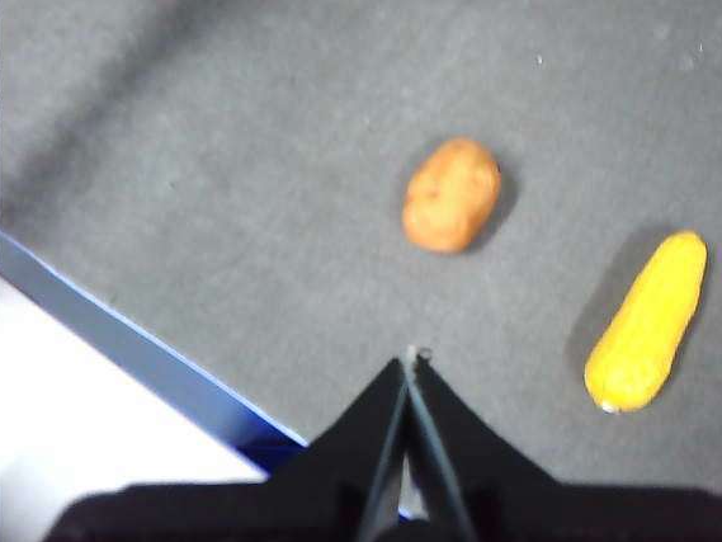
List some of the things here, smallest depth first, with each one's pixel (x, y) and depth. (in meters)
yellow zucchini: [628, 366], 0.351 m
brown potato: [449, 198], 0.403 m

